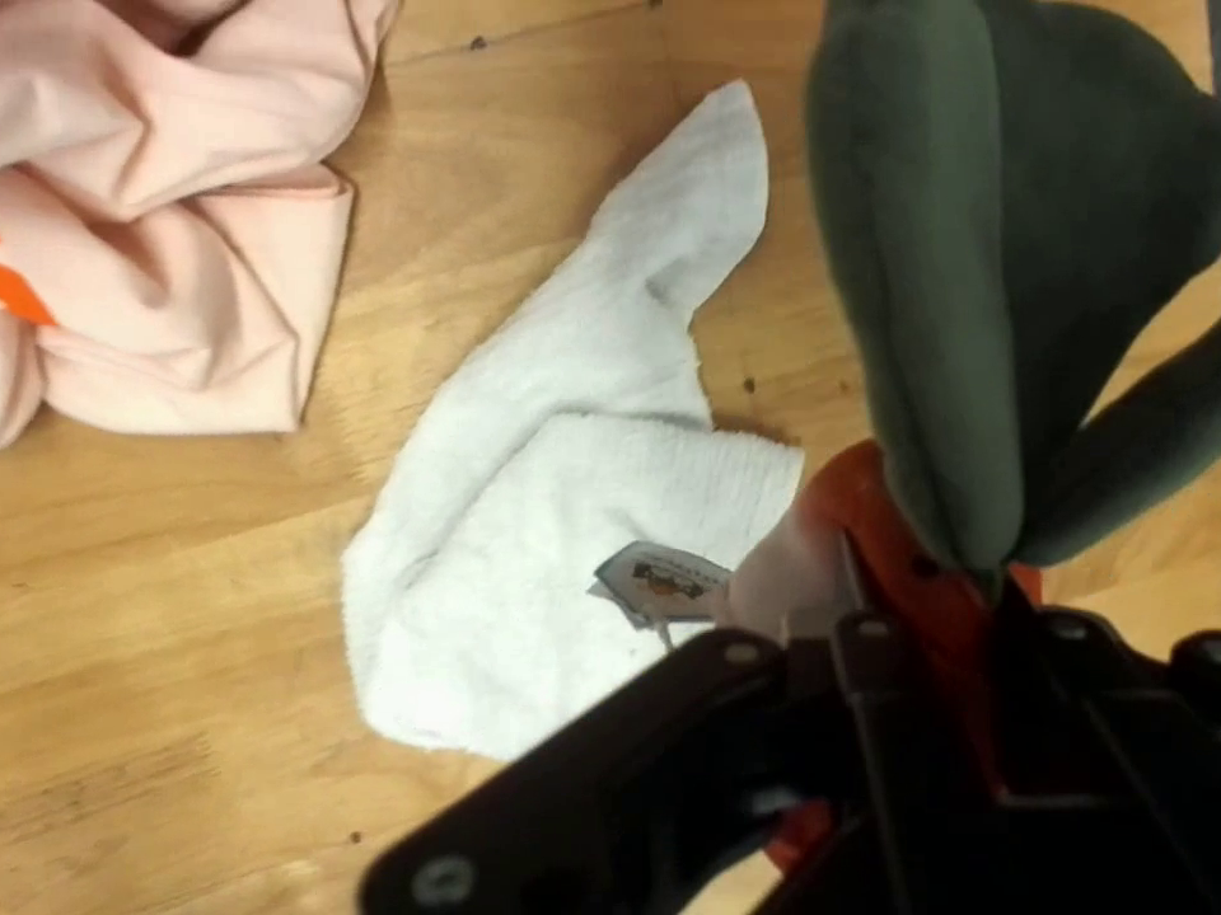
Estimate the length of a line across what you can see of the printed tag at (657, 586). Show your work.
True size: about 3.2 cm
Endpoints: (645, 623), (671, 548)
Size in the image = sqrt((671 - 645)^2 + (623 - 548)^2) = 79 px
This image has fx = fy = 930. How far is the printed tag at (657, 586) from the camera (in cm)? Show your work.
Distance = focal length * true size / size in the image = 930 * 3.2 / 79 = 37.7 cm
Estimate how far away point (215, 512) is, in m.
0.373
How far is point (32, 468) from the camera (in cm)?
35.5
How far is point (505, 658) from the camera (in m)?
0.382
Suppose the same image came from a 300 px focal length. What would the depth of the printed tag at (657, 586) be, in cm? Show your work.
Distance = focal length * true size / size in the image = 300 * 3.2 / 79 = 12.2 cm
